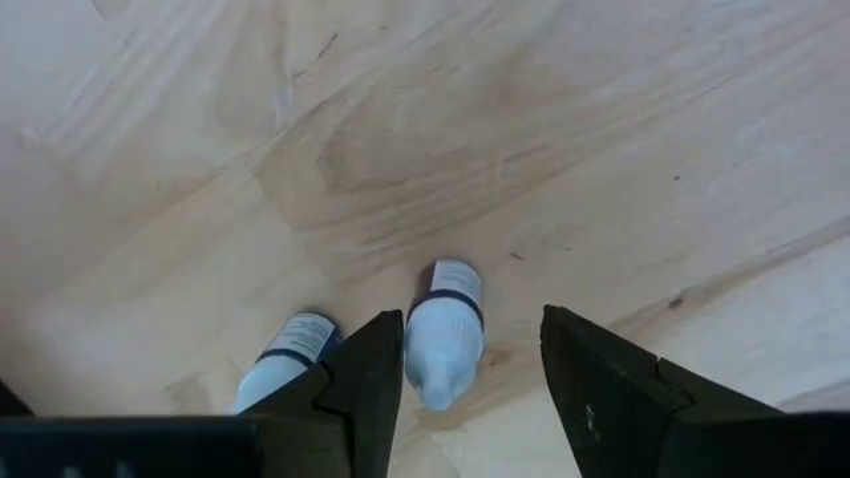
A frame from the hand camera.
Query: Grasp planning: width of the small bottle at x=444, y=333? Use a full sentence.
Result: A gripper closing on the small bottle at x=444, y=333 needs an opening of about 1.7 cm.
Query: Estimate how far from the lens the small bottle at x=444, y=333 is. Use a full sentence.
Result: The small bottle at x=444, y=333 has a depth from the camera of 9.2 cm.
